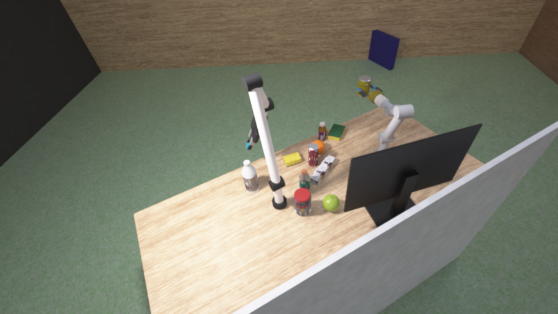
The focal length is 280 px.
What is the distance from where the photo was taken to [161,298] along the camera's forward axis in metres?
1.078

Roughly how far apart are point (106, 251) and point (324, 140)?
1.852 meters

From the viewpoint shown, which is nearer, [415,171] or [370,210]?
[415,171]

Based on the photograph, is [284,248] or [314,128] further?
[314,128]

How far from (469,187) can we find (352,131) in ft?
2.654

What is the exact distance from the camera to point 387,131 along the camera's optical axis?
4.383ft

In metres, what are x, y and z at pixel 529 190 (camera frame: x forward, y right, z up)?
(2.174, 1.972, -0.267)

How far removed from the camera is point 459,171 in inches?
54.84

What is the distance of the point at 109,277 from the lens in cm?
196.7

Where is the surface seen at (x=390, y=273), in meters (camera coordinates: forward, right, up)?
(1.159, 0.466, -0.487)

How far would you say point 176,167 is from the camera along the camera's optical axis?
8.863 feet

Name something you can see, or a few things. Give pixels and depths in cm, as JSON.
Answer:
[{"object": "can", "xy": [313, 154], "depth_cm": 142.9}, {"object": "box", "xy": [322, 170], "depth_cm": 142.9}, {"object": "bottle", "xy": [304, 179], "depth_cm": 132.8}, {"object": "sponge", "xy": [292, 159], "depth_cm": 150.5}]

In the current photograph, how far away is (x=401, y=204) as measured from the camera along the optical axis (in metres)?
1.172

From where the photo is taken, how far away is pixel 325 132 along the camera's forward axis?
1594mm

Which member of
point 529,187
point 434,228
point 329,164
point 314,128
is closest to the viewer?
point 434,228

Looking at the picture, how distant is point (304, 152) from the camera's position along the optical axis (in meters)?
1.583

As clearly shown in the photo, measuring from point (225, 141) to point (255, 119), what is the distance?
174.5cm

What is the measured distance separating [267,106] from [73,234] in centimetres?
212.8
